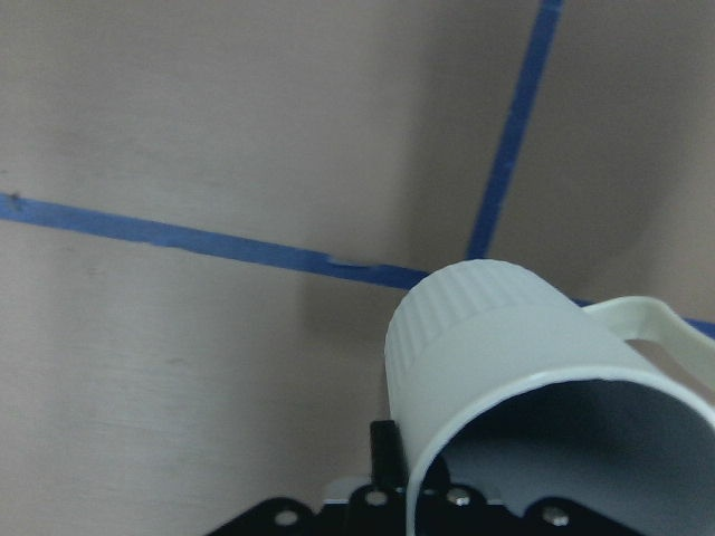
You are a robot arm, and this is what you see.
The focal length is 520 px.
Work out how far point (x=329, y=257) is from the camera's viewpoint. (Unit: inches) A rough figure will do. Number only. 10
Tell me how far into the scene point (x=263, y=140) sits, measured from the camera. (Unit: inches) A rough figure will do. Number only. 9
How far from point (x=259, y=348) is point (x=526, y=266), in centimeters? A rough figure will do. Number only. 14
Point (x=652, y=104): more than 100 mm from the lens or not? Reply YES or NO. YES
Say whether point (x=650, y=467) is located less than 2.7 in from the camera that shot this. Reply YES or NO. NO
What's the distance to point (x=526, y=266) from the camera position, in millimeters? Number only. 262
